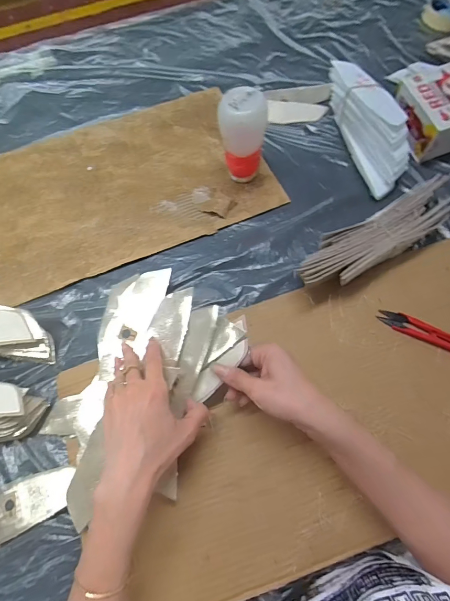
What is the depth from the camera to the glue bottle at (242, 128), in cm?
50.5
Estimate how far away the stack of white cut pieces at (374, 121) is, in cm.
54.2
